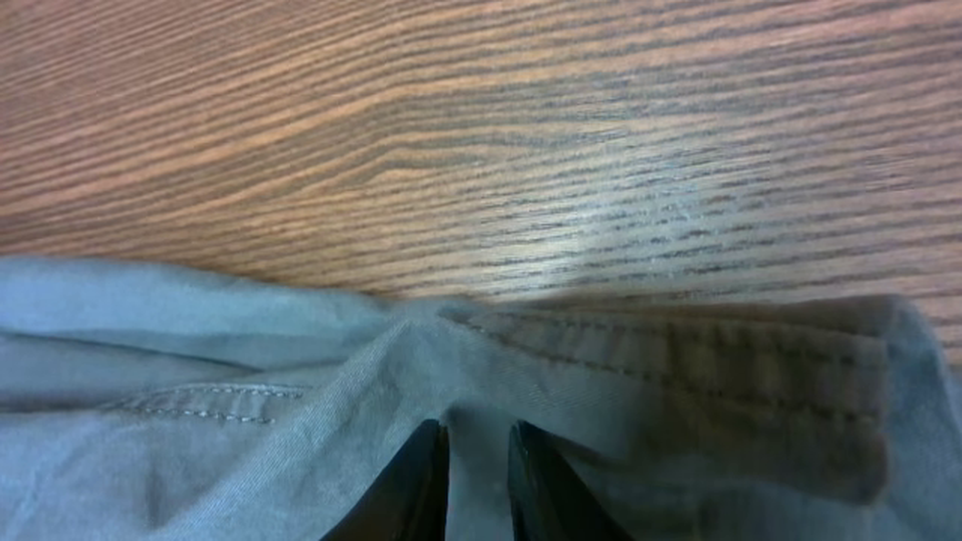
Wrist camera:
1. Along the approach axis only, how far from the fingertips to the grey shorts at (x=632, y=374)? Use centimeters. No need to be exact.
roughly 2 centimeters
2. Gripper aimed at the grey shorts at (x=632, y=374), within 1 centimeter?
no
